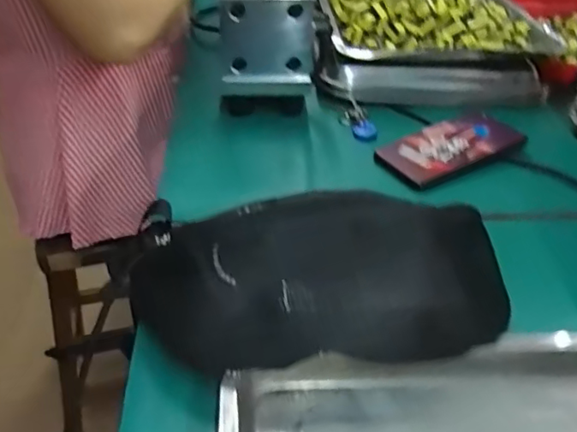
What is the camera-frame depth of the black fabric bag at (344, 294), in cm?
39.5
